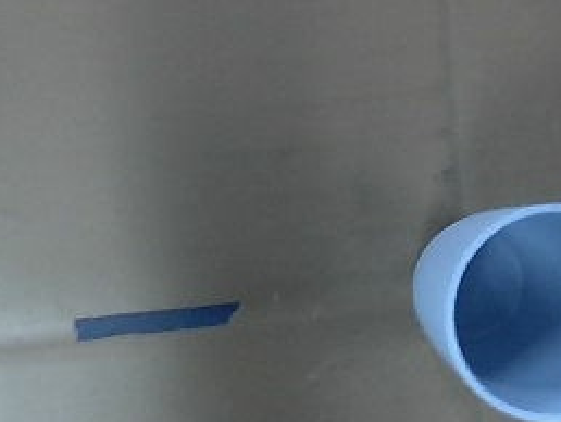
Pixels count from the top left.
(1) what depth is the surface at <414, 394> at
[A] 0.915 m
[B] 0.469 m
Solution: [B]
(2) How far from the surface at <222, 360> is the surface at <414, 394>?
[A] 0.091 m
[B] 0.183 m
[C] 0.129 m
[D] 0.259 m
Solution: [A]
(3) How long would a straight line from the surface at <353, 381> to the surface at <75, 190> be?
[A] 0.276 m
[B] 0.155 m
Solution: [B]
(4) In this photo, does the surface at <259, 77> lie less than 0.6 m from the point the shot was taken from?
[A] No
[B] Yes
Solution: [B]
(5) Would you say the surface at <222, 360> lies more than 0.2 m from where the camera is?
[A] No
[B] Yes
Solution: [B]
